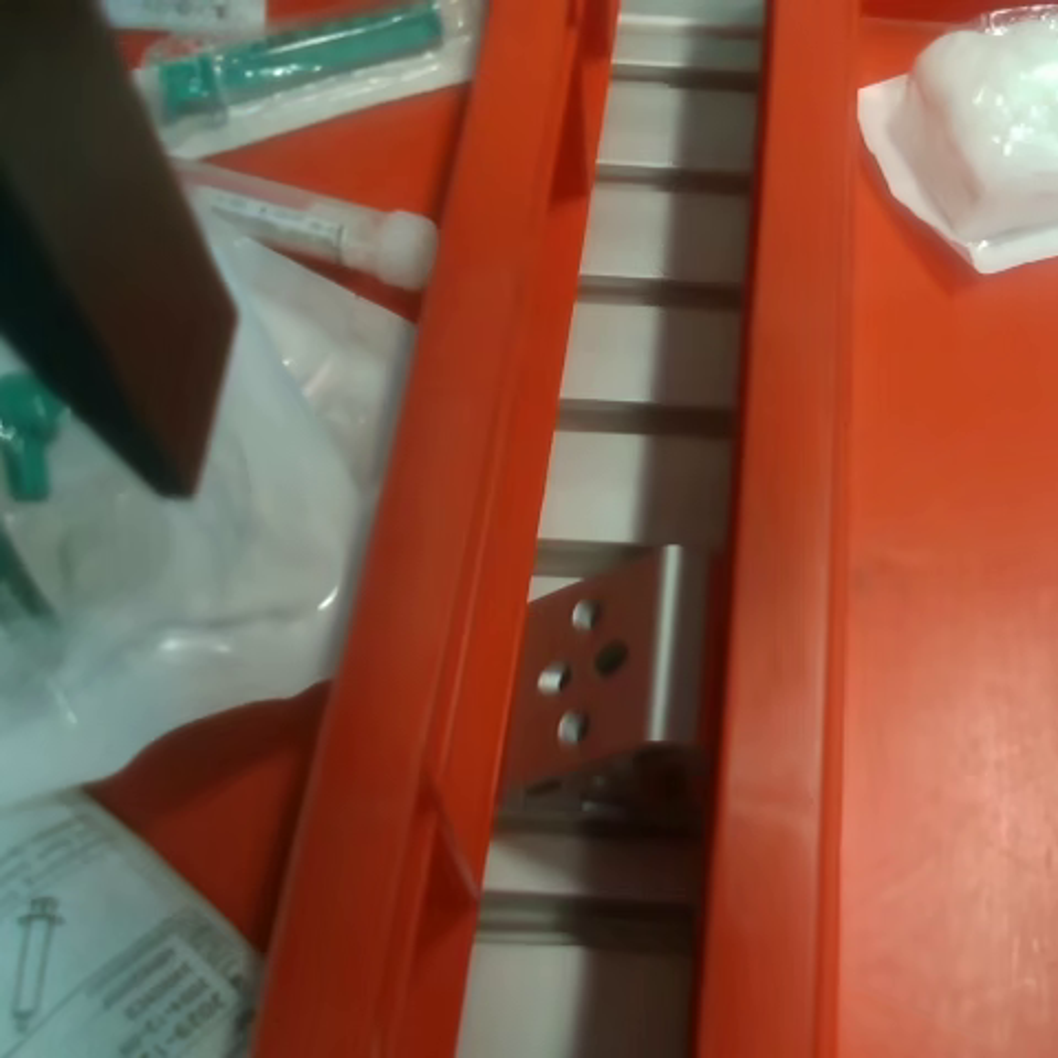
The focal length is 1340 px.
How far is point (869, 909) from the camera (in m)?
0.259
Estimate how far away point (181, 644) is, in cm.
26.1
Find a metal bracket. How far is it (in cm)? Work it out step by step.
Location: (605, 728)
Opposite edges: (601, 806), (610, 570)
Size in pixels = √((610 − 601)² + (806 − 570)²) = 236 px
Real size ≈ 4.6 cm
Distance from the camera = focal length × real size ÷ size in pixels = 1340 × 4.6 ÷ 236 = 26.1 cm
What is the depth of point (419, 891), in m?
0.197
